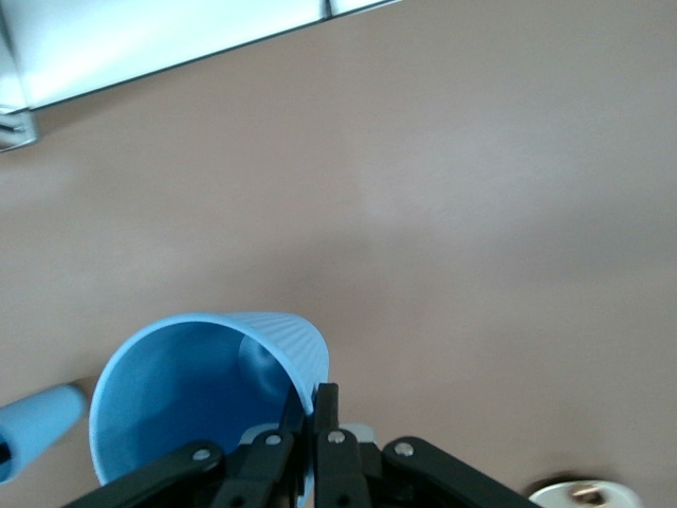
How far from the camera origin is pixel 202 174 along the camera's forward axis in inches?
20.55

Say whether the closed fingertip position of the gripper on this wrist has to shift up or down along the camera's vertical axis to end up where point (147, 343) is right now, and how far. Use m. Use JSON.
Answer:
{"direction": "up", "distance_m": 0.025}

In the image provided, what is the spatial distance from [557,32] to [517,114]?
0.097 m

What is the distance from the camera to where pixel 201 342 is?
200 millimetres

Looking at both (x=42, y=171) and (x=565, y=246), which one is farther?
(x=42, y=171)

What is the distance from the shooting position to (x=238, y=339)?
23.4 centimetres

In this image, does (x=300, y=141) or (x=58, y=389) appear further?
(x=58, y=389)

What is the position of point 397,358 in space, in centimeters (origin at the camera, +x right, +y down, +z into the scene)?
(7.0, 12.9, 51.5)

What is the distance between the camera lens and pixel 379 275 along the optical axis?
0.507m

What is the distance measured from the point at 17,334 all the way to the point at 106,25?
44.2cm

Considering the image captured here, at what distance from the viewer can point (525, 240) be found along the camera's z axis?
48.1 cm

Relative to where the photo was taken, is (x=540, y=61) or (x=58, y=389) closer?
(x=540, y=61)

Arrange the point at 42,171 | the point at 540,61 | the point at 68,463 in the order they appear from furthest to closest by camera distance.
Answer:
the point at 68,463
the point at 42,171
the point at 540,61

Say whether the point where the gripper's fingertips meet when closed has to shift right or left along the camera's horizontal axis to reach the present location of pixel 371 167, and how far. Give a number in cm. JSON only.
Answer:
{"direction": "right", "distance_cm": 4.8}

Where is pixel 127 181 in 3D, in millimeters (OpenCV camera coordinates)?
(-281, -98, 536)

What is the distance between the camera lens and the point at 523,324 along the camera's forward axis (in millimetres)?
491

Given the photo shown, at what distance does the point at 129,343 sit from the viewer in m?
0.148

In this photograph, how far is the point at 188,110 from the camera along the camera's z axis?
51.5 cm

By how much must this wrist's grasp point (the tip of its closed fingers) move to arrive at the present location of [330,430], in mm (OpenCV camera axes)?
(8, -8, -43)

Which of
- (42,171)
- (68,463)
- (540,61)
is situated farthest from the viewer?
(68,463)

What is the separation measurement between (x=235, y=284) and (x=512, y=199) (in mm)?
357

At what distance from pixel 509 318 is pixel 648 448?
8.97 inches

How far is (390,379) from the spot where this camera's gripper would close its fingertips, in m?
0.376

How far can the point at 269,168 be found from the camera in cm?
51.1

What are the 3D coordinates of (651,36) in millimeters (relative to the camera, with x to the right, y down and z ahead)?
(337, -238, 442)

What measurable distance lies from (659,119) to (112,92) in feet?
2.152

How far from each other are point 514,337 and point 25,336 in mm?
665
